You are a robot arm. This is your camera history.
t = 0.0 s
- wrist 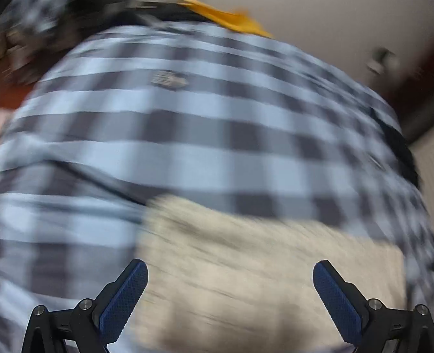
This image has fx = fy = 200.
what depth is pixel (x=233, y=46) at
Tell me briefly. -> Somewhere near 21.9 inches.
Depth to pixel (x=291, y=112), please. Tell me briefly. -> Approximately 17.6 inches.
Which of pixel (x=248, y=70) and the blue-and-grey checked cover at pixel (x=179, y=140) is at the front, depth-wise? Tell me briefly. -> Closer: the blue-and-grey checked cover at pixel (x=179, y=140)
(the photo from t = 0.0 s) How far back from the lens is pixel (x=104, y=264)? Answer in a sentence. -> That's 7.5 inches.
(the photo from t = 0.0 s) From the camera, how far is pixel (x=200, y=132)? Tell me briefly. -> 13.1 inches, roughly.
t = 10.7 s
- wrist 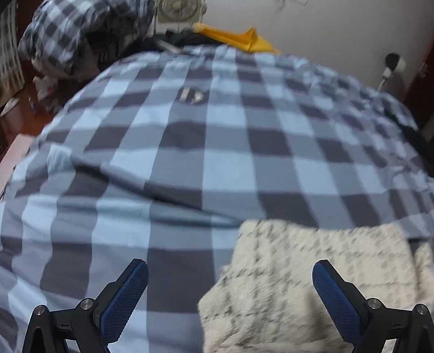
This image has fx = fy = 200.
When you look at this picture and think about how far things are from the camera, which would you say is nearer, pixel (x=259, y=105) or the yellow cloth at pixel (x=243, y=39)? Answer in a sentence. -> That would be pixel (x=259, y=105).
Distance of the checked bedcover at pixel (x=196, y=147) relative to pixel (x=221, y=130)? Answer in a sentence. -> I get 2.6 inches.
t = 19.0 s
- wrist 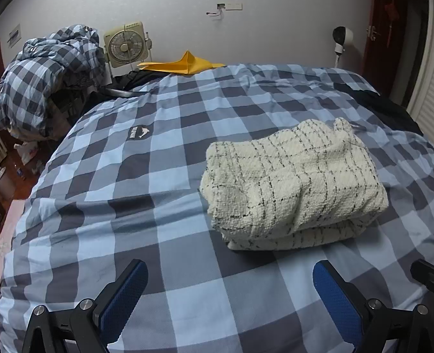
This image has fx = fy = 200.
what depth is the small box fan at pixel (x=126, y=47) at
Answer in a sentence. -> It's roughly 53.2 inches from the lens.
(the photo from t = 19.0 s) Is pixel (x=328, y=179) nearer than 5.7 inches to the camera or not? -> no
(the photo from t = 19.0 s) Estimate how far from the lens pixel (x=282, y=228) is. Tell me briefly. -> Estimated at 8.2 inches.
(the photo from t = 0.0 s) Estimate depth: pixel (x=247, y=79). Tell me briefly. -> 18.4 inches, roughly.
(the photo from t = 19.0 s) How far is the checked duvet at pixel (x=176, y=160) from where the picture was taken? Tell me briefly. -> 16.1 inches or so.
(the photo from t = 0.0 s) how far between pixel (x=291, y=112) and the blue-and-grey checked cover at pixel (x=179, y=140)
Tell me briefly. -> Around 11.6 inches, point to point.
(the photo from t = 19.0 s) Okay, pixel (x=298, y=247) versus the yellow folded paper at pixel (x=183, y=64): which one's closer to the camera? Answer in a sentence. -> Pixel (x=298, y=247) is nearer.
